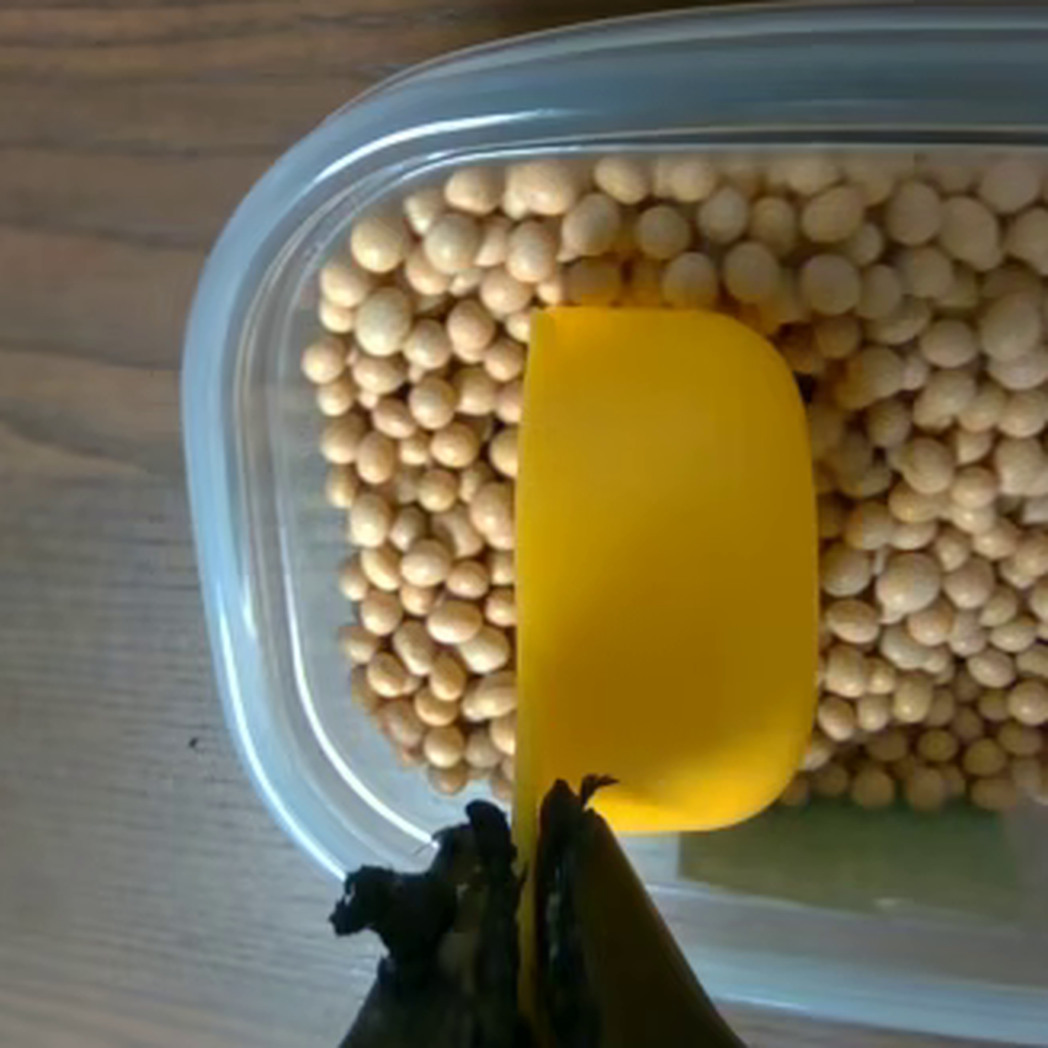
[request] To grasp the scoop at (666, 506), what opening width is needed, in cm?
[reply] That'd be about 3.2 centimeters.
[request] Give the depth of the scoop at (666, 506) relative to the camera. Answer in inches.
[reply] 4.3 inches from the camera.
